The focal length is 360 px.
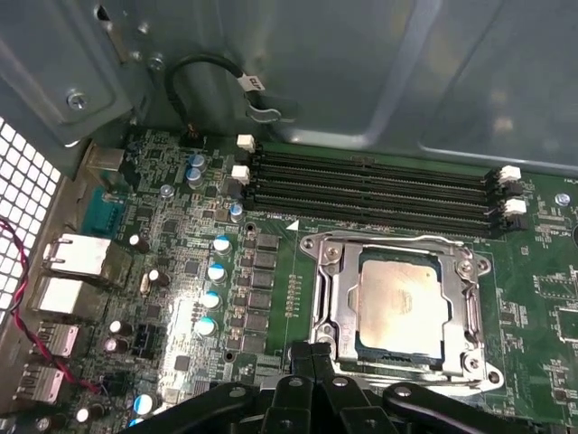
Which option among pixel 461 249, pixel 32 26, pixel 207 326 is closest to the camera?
pixel 32 26

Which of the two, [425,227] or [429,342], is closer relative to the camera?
[429,342]

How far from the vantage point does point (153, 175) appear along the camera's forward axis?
204 millimetres

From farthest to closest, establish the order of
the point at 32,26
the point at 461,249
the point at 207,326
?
the point at 461,249, the point at 207,326, the point at 32,26

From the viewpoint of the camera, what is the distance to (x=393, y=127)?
0.20 metres

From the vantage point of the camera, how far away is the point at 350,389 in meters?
0.11

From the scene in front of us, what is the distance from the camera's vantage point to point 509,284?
18.8cm

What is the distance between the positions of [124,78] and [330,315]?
0.14 meters

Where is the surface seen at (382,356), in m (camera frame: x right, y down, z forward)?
(0.045, 0.064, 0.169)

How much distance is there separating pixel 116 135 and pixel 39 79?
0.07 metres

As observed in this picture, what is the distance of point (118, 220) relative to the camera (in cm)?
19.2

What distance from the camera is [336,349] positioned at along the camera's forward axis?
0.550 feet

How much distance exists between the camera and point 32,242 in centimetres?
14.8

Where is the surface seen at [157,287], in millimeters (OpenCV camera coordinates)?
(-65, 33, 180)

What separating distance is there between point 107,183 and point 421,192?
0.17 meters

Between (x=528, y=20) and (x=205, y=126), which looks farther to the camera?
(x=205, y=126)

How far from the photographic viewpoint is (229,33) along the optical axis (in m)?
0.15

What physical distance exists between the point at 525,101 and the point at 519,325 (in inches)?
4.34

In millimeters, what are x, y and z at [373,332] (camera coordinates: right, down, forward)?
(41, 52, 168)

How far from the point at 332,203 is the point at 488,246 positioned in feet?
0.29

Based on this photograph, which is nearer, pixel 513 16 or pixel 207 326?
pixel 513 16

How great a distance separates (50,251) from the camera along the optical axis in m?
0.15

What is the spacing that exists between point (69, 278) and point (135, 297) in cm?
3.3
